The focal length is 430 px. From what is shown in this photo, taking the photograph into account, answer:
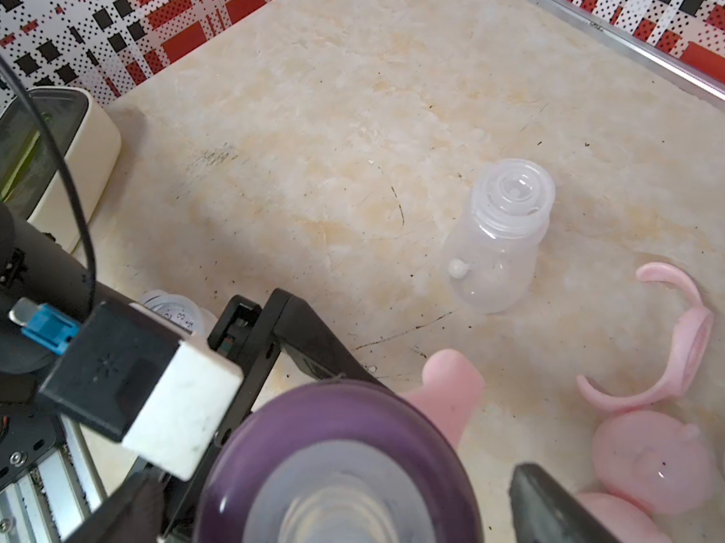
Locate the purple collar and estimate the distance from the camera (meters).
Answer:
[342,408], 0.099 meters

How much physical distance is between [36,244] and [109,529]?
0.133 metres

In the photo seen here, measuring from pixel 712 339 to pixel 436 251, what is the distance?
24.3cm

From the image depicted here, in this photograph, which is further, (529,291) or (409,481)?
(529,291)

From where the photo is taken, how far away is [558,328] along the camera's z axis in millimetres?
404

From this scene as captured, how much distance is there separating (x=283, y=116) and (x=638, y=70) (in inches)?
16.72

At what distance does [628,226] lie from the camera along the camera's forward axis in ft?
1.460

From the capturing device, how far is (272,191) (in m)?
0.483

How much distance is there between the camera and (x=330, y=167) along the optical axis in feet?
1.615

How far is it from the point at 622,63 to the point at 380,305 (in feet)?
1.351

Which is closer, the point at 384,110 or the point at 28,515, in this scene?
the point at 28,515

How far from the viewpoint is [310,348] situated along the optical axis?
20.5 cm

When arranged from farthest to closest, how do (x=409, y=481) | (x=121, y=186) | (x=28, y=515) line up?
(x=121, y=186) > (x=28, y=515) > (x=409, y=481)

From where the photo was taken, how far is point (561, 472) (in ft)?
1.163

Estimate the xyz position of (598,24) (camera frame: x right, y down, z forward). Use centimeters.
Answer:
(31.3, -30.9, 59.3)

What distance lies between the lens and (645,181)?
18.31 inches

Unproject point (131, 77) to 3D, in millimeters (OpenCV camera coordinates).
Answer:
(-351, -275, 616)

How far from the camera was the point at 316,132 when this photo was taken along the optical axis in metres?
0.516
